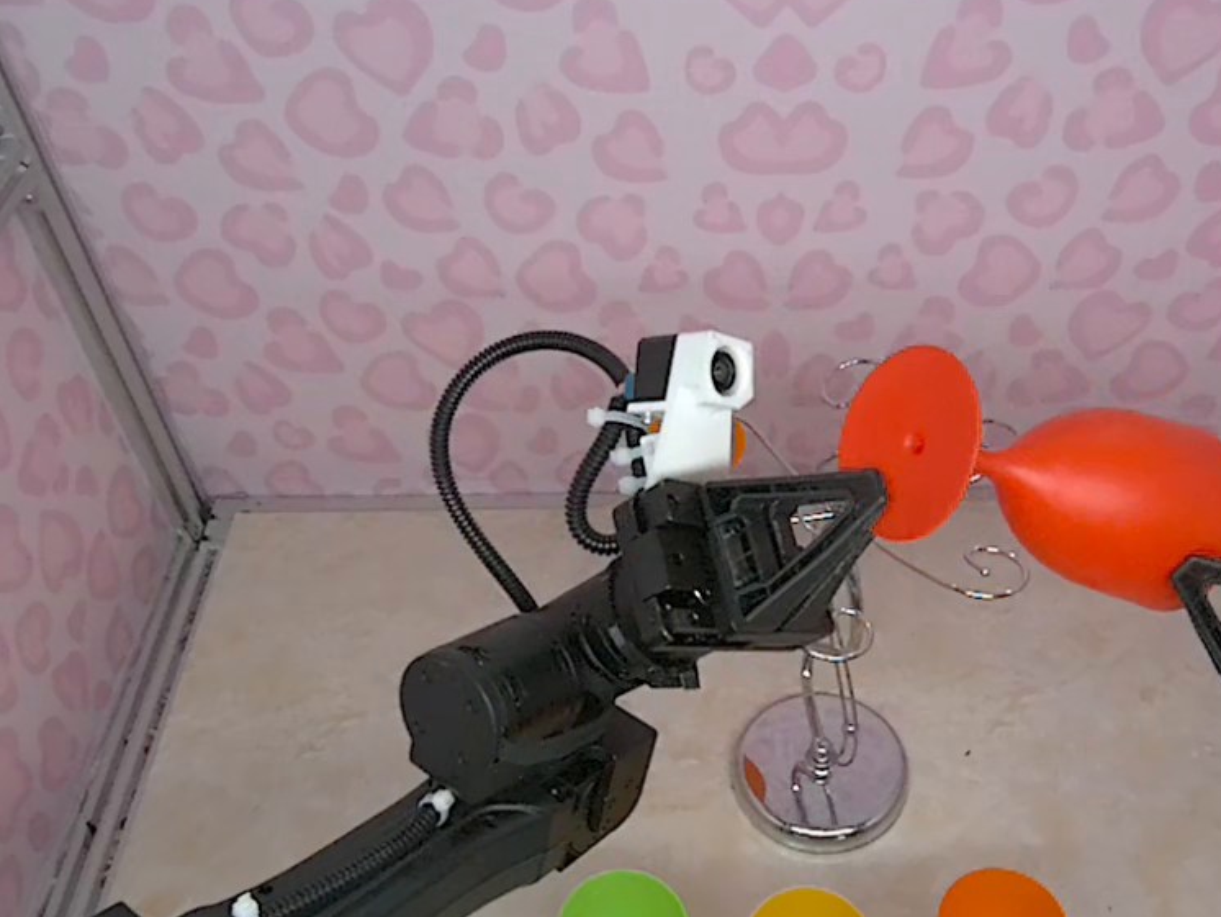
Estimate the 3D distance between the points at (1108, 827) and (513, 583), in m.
0.591
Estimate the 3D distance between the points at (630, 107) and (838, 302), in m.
0.252
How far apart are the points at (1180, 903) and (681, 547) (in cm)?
63.9
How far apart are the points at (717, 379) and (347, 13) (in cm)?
56.2
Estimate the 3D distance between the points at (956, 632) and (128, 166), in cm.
80.3
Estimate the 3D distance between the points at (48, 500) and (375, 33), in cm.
47.3
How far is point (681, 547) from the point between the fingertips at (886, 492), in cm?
8.7
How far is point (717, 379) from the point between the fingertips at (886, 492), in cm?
10.1
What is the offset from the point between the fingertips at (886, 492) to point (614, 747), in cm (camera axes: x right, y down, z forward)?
-11.5, 11.2, 10.0
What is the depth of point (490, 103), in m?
0.953
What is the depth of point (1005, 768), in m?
1.030
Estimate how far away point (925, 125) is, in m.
0.972
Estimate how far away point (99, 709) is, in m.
1.116
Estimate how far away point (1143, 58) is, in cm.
93.8
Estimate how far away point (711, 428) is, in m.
0.535
